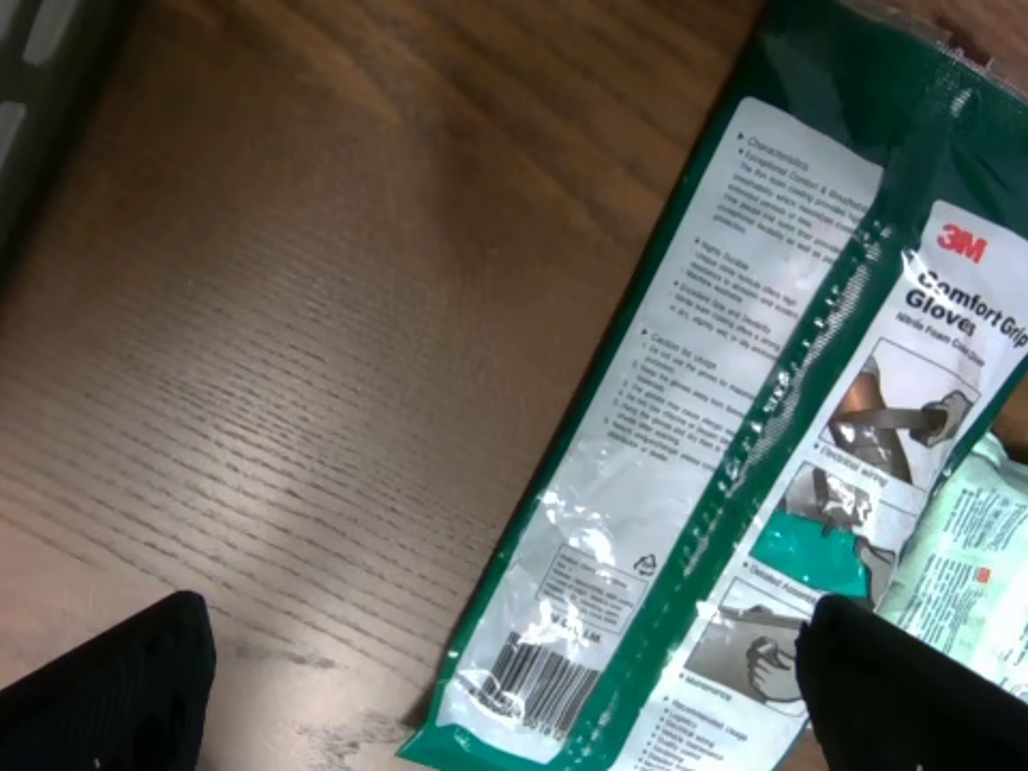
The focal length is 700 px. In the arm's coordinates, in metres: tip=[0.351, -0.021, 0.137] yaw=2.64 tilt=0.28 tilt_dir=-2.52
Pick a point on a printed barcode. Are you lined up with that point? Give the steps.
Printed barcode: at (536, 688)
Where the gripper would land: (446, 399)
Error right in the picture ≈ 0.031 m
Error up in the picture ≈ -0.105 m
Picture right, in the arm's axes = (cos(yaw), sin(yaw)) = (cos(2.64), sin(2.64)) = (-0.877, 0.481)
Picture up, in the arm's axes = (-sin(yaw), cos(yaw)) = (-0.481, -0.877)
Move = error right × picture right + error up × picture up = 0.031 × (-0.877, 0.481) + (-0.105) × (-0.481, -0.877) = (0.023, 0.107) m
New position = tip + move = (0.351, -0.021) + (0.023, 0.107) = (0.374, 0.086) m
Distance to move = √(0.023² + 0.107²) = 0.109 m
Lined up (within 0.02 m)? 0.109 ≥ 0.02, so no
